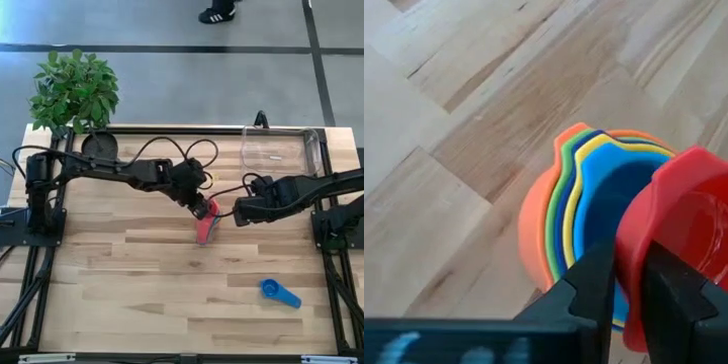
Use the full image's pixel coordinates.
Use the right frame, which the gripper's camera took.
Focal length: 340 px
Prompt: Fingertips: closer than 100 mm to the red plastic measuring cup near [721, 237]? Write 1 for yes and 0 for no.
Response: 1

